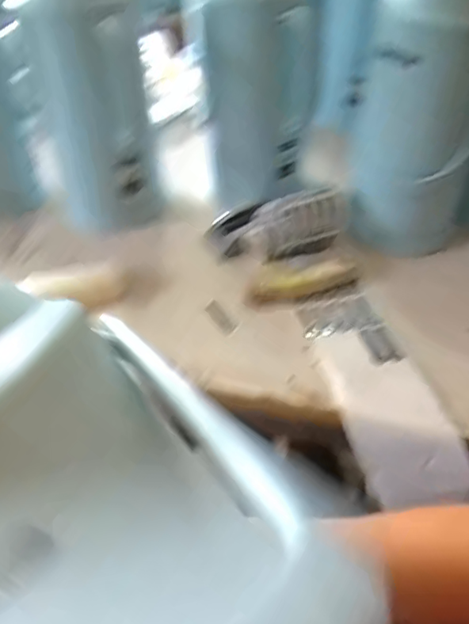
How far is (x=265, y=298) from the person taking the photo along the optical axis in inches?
25.67

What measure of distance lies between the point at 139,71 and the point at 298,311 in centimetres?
36.0

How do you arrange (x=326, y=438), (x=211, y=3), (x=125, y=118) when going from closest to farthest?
1. (x=326, y=438)
2. (x=211, y=3)
3. (x=125, y=118)

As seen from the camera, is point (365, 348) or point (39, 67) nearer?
point (365, 348)

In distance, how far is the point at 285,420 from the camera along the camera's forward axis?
22.07 inches

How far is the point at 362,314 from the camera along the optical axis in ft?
2.129

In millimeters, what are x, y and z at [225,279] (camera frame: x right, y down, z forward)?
(-11, -41, 693)

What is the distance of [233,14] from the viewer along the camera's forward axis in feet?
2.036

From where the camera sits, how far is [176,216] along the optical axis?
833 mm

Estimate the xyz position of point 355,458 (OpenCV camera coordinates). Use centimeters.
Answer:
(12.0, 14.5, 54.7)

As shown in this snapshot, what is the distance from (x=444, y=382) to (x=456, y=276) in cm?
17.9

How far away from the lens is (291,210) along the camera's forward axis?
65.7 centimetres

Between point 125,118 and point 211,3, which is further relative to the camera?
point 125,118

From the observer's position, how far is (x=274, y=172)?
0.774 meters

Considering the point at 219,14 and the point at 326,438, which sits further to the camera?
the point at 219,14

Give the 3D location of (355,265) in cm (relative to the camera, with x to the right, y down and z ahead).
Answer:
(15.4, -5.9, 68.6)

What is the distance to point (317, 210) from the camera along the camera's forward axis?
671 millimetres

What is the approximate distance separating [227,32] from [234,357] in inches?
15.18

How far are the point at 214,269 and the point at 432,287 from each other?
0.277 metres

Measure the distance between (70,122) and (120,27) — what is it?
145mm

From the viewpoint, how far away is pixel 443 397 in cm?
55.2

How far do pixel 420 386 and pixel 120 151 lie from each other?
47.2 cm

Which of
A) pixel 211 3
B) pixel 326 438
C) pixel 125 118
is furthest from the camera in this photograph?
pixel 125 118
